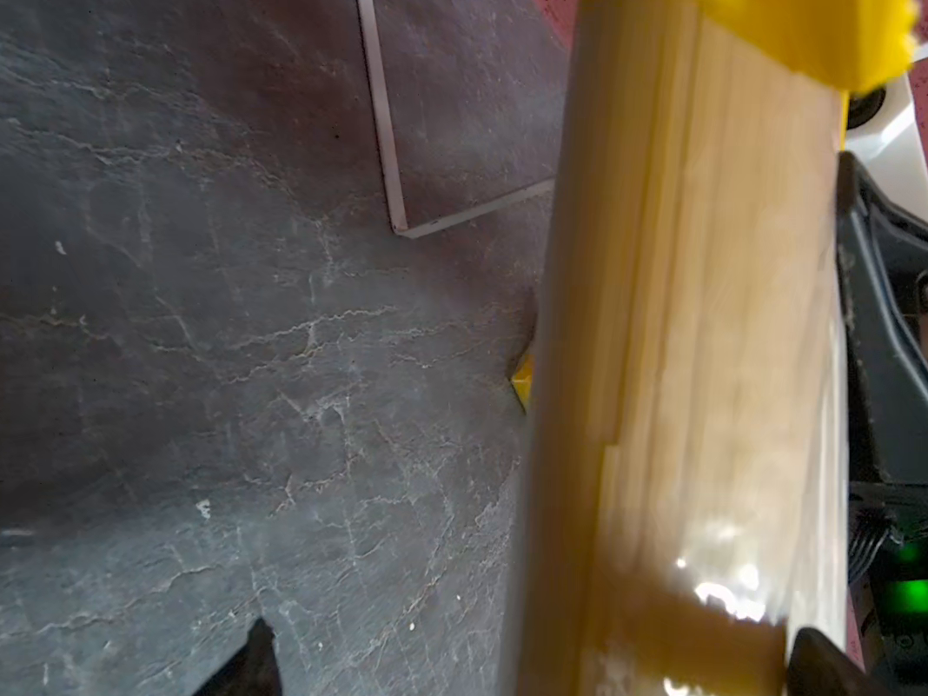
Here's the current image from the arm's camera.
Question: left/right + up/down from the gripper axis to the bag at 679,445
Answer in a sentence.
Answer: That's 1.9 cm right and 4.0 cm up.

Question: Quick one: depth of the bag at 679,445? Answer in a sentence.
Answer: That's 7.7 cm.

